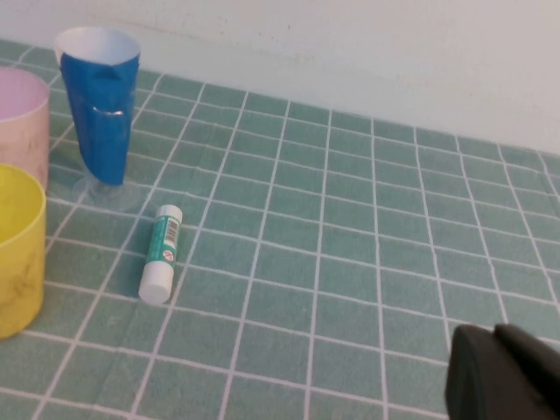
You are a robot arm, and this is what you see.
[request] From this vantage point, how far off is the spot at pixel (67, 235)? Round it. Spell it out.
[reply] forty-one centimetres
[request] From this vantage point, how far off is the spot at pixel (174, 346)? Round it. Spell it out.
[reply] thirty-five centimetres
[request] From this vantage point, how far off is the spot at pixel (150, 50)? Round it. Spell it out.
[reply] sixty-two centimetres
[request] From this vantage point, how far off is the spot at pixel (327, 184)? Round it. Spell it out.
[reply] fifty-two centimetres
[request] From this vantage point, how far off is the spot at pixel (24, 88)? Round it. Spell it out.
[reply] forty-one centimetres
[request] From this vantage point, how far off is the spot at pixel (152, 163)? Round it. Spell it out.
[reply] fifty centimetres
